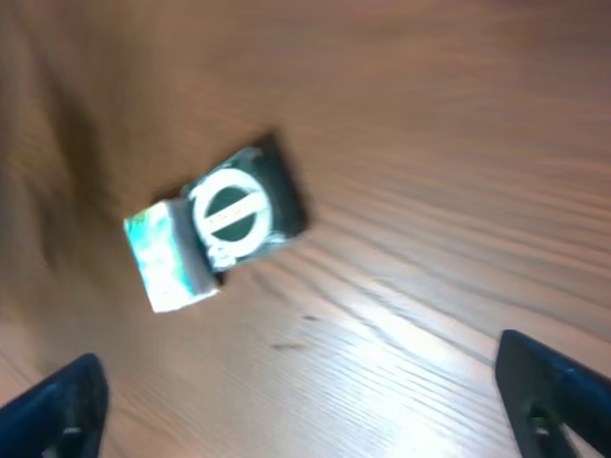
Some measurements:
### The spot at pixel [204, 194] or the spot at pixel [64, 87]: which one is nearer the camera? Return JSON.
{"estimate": "spot at pixel [204, 194]"}

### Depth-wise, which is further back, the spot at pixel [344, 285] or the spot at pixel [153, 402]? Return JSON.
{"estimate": "spot at pixel [153, 402]"}

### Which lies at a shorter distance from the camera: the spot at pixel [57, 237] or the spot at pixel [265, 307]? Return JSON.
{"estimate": "spot at pixel [265, 307]"}

